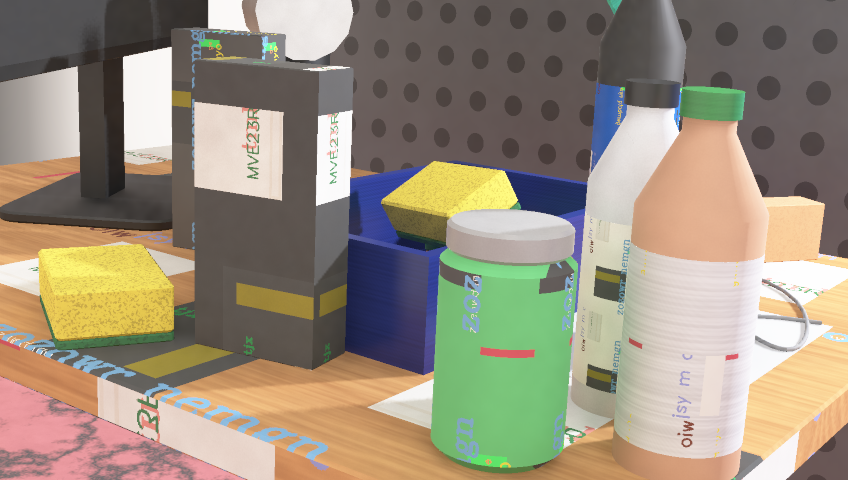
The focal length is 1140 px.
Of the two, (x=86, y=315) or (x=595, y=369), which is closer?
(x=595, y=369)

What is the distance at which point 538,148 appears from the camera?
4.693 ft

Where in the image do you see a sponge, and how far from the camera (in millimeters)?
(445, 198), 839 millimeters

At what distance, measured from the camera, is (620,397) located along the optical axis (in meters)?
0.580

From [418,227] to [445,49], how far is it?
2.213 ft

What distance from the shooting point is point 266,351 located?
0.709m

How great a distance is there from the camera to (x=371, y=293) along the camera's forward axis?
71.3 centimetres

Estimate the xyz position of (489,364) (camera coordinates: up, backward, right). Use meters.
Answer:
(-0.060, -0.548, 0.032)

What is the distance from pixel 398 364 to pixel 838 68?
0.711 meters

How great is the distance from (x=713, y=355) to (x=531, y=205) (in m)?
0.440

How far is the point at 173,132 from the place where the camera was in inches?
37.54

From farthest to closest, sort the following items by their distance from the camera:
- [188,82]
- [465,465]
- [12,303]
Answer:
[188,82]
[12,303]
[465,465]

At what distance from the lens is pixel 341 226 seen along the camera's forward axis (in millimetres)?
702

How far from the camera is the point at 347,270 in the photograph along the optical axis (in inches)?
28.44

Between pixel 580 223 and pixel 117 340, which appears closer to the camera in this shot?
pixel 117 340

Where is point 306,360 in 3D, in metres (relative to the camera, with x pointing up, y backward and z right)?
(-0.074, -0.696, -0.072)

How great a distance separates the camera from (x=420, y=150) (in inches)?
60.77

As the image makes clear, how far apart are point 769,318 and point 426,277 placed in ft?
1.001
